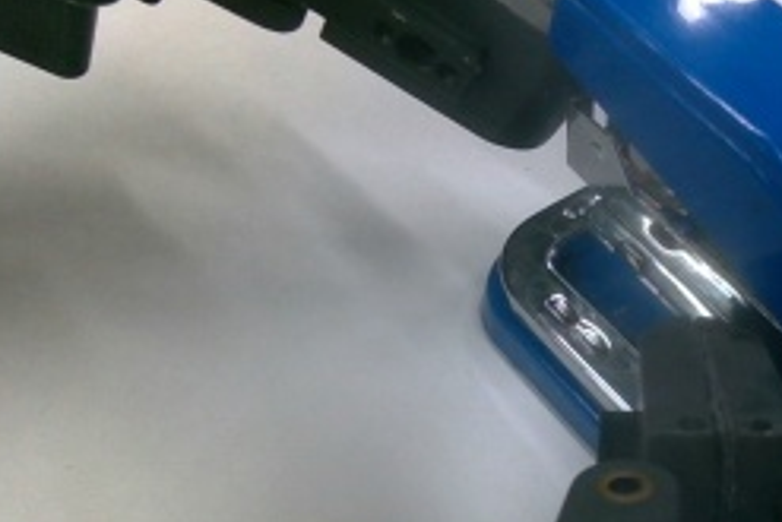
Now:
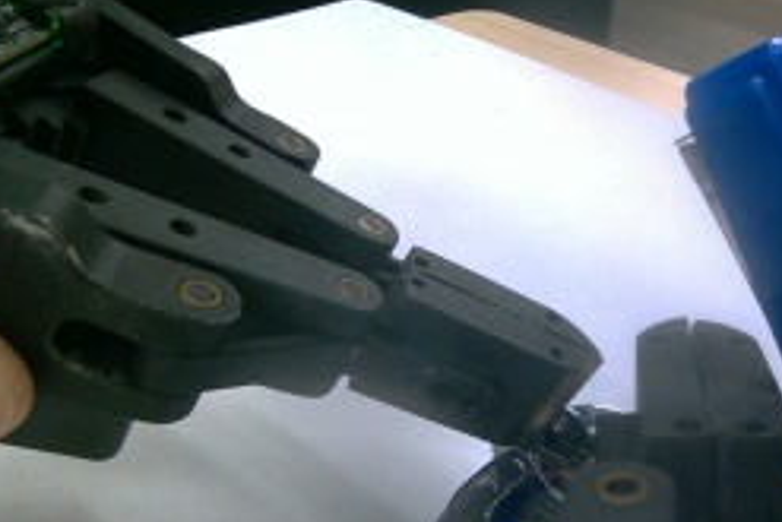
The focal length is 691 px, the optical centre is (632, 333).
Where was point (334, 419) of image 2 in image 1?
[409, 152]
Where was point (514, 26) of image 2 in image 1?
out of view
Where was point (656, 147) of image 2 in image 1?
out of view
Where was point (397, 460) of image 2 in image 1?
[469, 200]
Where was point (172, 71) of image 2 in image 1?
moved
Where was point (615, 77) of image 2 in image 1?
out of view
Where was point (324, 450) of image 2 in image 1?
[396, 181]
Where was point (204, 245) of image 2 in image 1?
out of view
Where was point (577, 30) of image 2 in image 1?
out of view
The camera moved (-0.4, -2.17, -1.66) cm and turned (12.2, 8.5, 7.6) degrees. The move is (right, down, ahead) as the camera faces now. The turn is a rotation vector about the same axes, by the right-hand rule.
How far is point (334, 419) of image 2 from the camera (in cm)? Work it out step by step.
Match in image 1: (409, 152)
Lens distortion: small
Corrected for the turn = (409, 152) rotated by (-12.2, -8.5, -7.6) degrees = (284, 335)
Parallax in y = 335 - 419 = -84 px
Pixels from centre = 335 - 333 = 2 px
Depth = (focal length · move down - pixels from centre · move ahead) / parallax = (691 · (-2.17) - 2 · (-1.66)) / (-84) = (-1499.47 - (-3.32)) / (-84) = -1496.15 / (-84) = 17.8 cm
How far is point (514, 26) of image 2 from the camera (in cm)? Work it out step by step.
Match in image 1: out of view, so can't triangulate
Depth ≈ 48.4 cm
